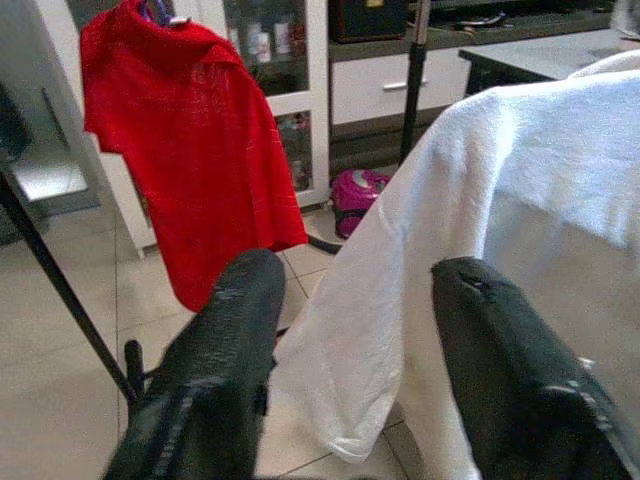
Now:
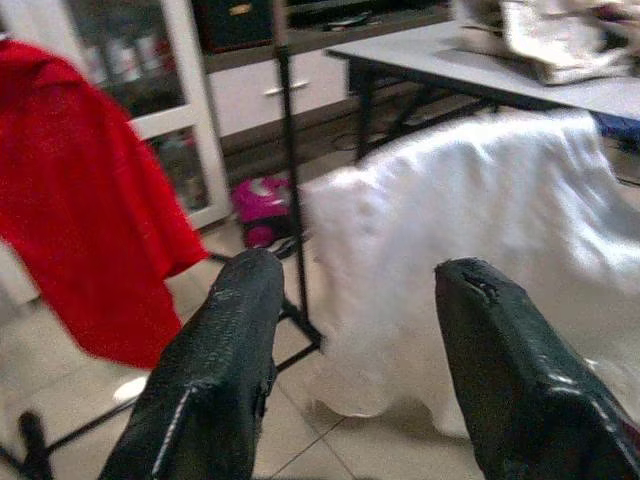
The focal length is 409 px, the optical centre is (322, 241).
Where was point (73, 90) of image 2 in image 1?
[228, 70]
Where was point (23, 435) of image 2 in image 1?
[126, 358]
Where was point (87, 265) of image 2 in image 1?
[204, 226]
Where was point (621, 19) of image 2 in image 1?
out of view
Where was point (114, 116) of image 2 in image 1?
[256, 97]
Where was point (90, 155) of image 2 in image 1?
[228, 129]
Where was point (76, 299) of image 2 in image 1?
[188, 254]
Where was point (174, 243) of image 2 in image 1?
[285, 221]
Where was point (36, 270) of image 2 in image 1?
[162, 223]
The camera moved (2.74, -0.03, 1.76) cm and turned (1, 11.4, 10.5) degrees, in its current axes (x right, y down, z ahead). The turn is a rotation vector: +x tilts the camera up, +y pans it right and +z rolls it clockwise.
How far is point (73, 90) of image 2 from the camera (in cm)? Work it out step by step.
In image 1: (228, 70)
Lens distortion: small
Corrected for the turn = (228, 70) rotated by (-1, -11.4, -10.5) degrees = (106, 95)
Disparity in x = 106 − 73 = 33 px
Pixels from centre = 106 − 322 = -216 px
Depth = (focal length × move right − pixels from centre × move ahead) ÷ disparity = (409 × 2.74 − (-216) × 1.76) ÷ 33 = (1120.66 − (-380.16)) ÷ 33 = 1500.82 ÷ 33 = 45.5 cm
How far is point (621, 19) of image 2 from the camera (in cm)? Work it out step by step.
In image 1: out of view, so can't triangulate
Estimated depth ≈ 59.9 cm
